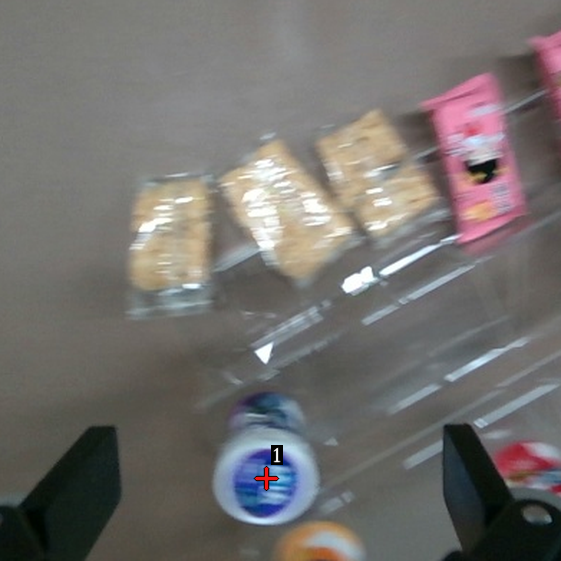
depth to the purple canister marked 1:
32.9 centimeters
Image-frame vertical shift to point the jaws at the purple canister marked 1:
down
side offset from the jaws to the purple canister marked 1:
left 2.4 centimeters
